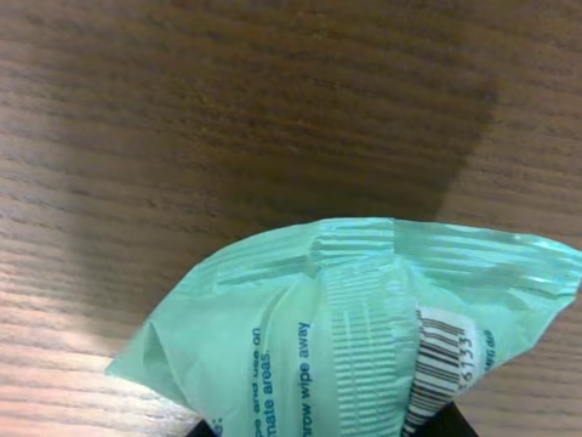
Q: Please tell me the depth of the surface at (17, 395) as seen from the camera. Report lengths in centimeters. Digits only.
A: 10.2
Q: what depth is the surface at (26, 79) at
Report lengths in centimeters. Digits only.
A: 7.8
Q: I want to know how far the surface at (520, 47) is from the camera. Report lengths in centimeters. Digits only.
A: 8.1
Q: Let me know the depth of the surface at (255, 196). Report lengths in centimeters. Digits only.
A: 8.8
